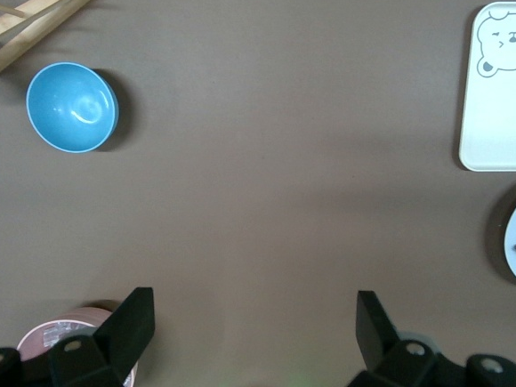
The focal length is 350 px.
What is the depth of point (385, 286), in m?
0.631
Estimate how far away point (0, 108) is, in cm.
56.9
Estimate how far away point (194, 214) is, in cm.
60.4
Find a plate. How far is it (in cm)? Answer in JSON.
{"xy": [511, 108], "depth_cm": 56.6}
